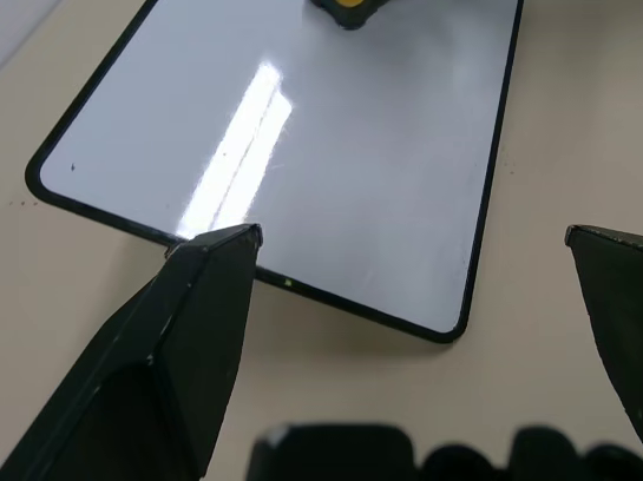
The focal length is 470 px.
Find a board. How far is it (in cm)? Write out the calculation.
Position in the image: (354, 129)
Edges: (133, 19), (497, 147)
Apparent size = √((497 − 133)² + (147 − 19)²) = 386 px
Physical size ≈ 15.8 cm
Depth = focal length × physical size ÷ apparent size = 470 × 15.8 ÷ 386 = 19.2 cm
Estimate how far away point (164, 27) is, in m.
0.171
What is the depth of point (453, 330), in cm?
17.3
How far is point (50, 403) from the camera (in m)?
0.056
